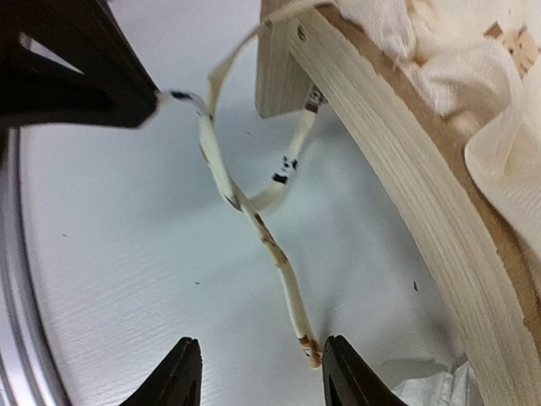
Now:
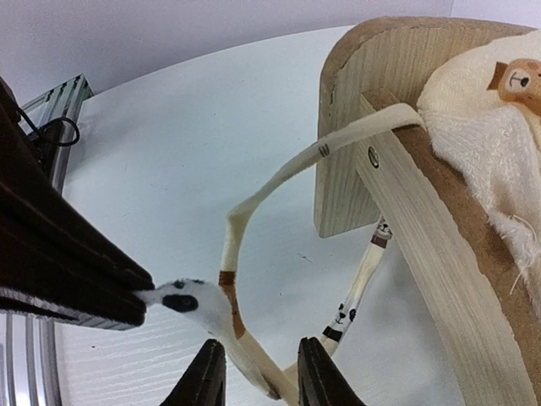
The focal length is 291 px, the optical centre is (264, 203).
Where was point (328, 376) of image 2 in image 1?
on the gripper
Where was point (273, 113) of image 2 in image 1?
[217, 31]
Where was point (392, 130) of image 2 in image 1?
[314, 7]
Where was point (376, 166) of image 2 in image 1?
[304, 39]
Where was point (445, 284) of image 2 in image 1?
[359, 102]
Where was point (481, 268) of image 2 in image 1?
[376, 71]
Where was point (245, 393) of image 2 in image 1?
[208, 246]
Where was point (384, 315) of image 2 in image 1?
[319, 175]
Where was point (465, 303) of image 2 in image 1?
[373, 107]
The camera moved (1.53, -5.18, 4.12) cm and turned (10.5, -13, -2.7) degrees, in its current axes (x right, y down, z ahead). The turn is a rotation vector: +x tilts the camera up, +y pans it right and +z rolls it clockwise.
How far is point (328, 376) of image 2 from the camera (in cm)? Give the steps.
Same point in image 1: it moves with the camera, so can't triangulate
Depth ≈ 6.8 cm
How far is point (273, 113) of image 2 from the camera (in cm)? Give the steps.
Same point in image 1: (217, 31)
Lens distortion: too large to triangulate
Depth ≈ 29.6 cm
